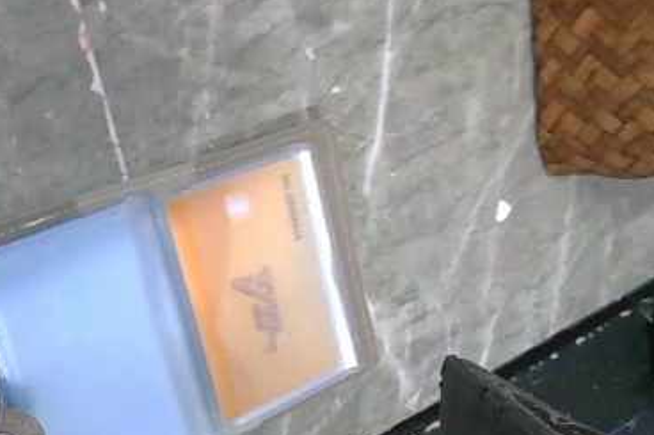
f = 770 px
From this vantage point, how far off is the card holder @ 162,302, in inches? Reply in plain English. The card holder @ 162,302 is at a depth of 10.2 inches.
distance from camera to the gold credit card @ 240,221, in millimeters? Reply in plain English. The gold credit card @ 240,221 lies at roughly 269 millimeters from the camera.
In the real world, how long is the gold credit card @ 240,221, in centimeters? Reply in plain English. The overall length of the gold credit card @ 240,221 works out to 8.7 centimeters.
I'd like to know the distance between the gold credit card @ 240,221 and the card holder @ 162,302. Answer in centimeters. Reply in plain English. The vector from the gold credit card @ 240,221 to the card holder @ 162,302 has a length of 4.0 centimeters.
